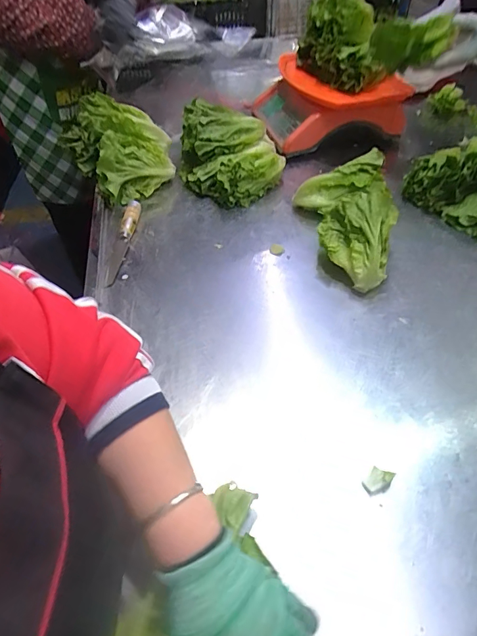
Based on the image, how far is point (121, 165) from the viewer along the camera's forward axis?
0.785 m

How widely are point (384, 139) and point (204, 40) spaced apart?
60.5cm

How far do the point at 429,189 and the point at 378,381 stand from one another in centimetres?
43.0

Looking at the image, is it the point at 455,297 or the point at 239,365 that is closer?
the point at 239,365

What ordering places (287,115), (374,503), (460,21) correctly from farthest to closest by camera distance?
1. (287,115)
2. (460,21)
3. (374,503)

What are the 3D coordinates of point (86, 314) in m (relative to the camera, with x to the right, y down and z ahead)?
(-0.121, -0.003, 0.328)

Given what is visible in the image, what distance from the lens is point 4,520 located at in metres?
0.198

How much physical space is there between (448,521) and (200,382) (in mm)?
314

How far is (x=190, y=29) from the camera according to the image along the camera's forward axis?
1.072 metres

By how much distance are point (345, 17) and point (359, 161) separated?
0.963 ft

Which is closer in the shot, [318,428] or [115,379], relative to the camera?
[115,379]

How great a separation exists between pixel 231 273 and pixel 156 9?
84.3 cm

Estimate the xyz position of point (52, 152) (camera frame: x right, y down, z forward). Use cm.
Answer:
(-54.7, -48.5, 121.5)

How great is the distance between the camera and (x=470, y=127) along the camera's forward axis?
1.022 m

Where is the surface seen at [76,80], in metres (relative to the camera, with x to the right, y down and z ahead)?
(-0.431, -0.632, 1.100)

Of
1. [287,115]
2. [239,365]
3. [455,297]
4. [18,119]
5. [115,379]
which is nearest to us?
[115,379]

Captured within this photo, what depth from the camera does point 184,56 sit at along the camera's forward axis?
124.4cm

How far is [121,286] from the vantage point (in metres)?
0.661

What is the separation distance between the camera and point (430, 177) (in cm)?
75.5

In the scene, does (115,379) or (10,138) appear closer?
(115,379)

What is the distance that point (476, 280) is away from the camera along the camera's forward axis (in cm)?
67.0

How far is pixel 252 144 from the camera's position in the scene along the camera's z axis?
83.7cm

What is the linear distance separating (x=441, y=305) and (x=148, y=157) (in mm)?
598
